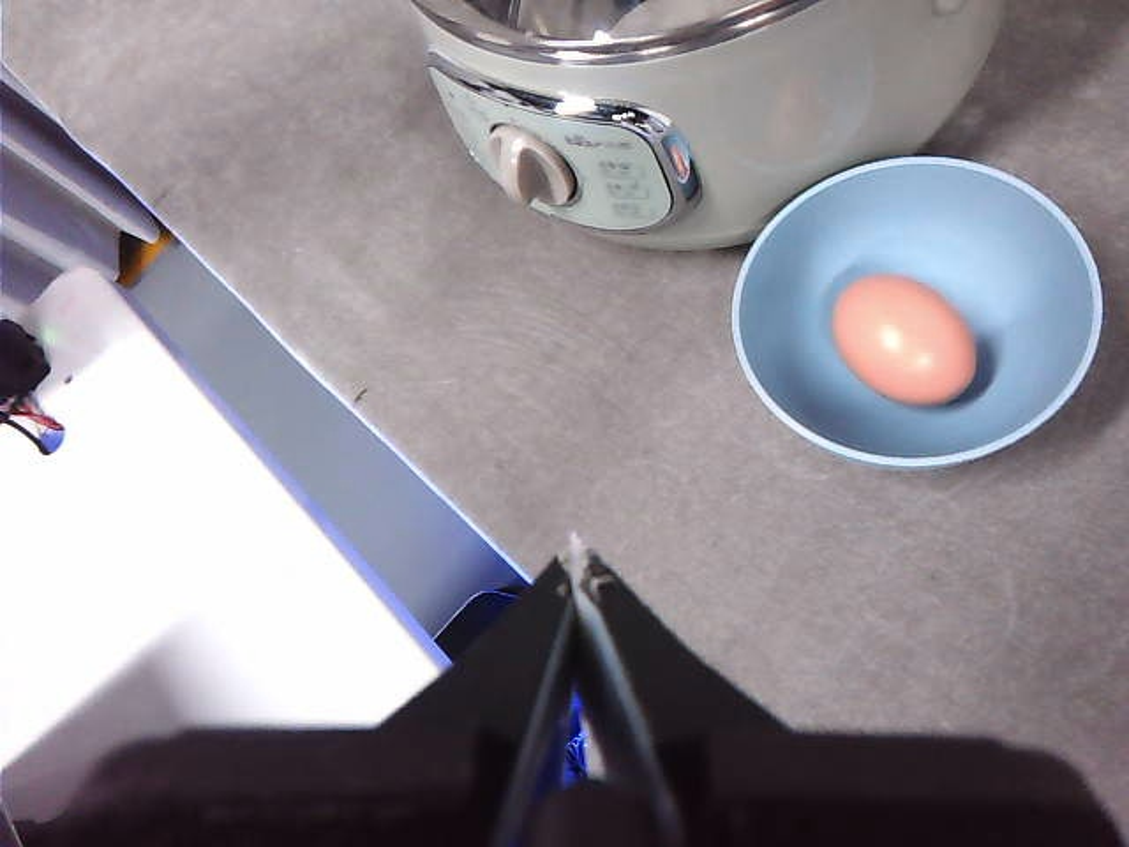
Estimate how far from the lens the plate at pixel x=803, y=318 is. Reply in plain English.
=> About 333 millimetres from the camera.
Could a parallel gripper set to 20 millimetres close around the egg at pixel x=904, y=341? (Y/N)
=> N
